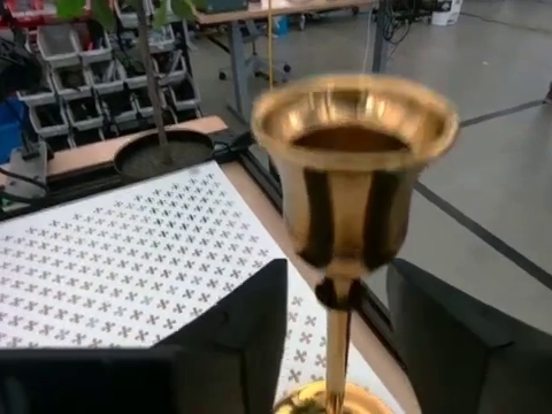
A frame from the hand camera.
Give the 3D distance separating the surface at (x=514, y=176) and the surface at (x=191, y=231). Give it in cm. A rough figure will do.
Answer:
217 cm
Give the 3D distance separating the surface at (x=529, y=239) and the surface at (x=237, y=396). Give it in cm. A rough figure will do.
Answer:
189 cm
Give the 3D distance separating the surface at (x=451, y=37) and the surface at (x=82, y=66). Give it in cm. A rough figure will do.
Answer:
385 cm
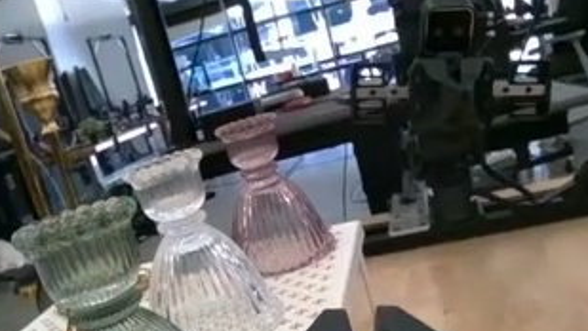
Give the 3D distance separating the surface at (x=120, y=84) and the surface at (x=372, y=244). Give it in cm. A rough figure will do.
Answer:
518 cm
Give the 3D distance separating the surface at (x=417, y=189) and the surface at (x=181, y=118). Give it in cm. A rough figure will do.
Answer:
52 cm
Give the 3D distance separating the surface at (x=164, y=2) and the surface at (x=78, y=276). Give it in cm. A rough figure will do.
Answer:
112 cm
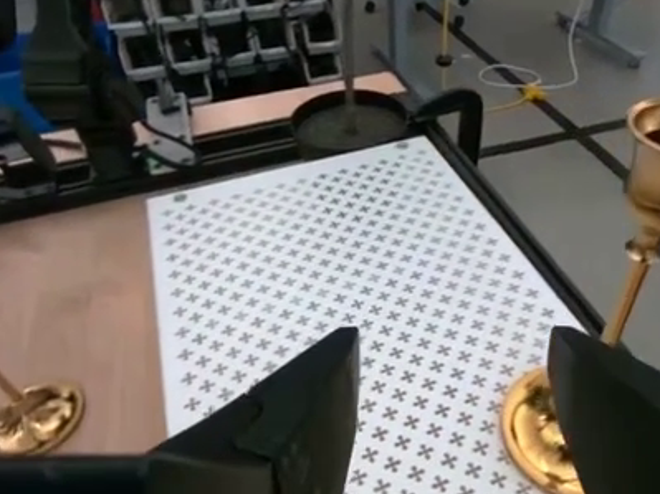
Give the 3D distance separating the surface at (x=204, y=357) and the surface at (x=232, y=37). Give it in cm. A rough figure will do.
Answer:
207 cm
Give the 3D distance separating the surface at (x=478, y=463) and the surface at (x=311, y=352). Give it in cm. A rough figure will do.
Answer:
17 cm
Give the 3D distance separating the surface at (x=531, y=40) and the surface at (x=60, y=294). Give it in cm. A rough figure will do.
Answer:
290 cm
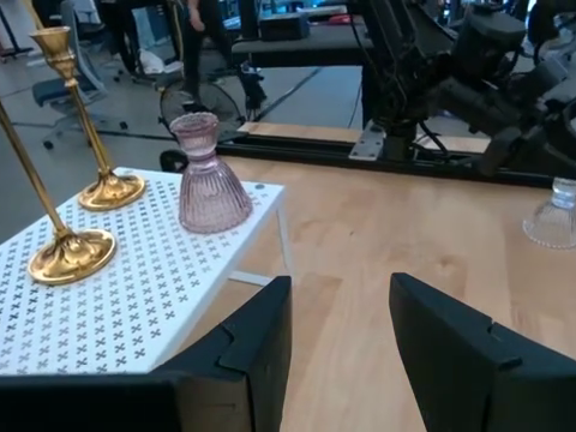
Give the 3D distance separating the surface at (x=442, y=393) and the surface at (x=250, y=258). Give it in cm. A rough figure will do.
Answer:
46 cm
Give the 3D distance separating the surface at (x=275, y=269) and the surface at (x=412, y=214). Give it in cm. A rough figure will do.
Answer:
23 cm
Give the 3D distance separating the surface at (x=123, y=299) and the surface at (x=72, y=355). Give it in cm. A rough figure will do.
Answer:
5 cm
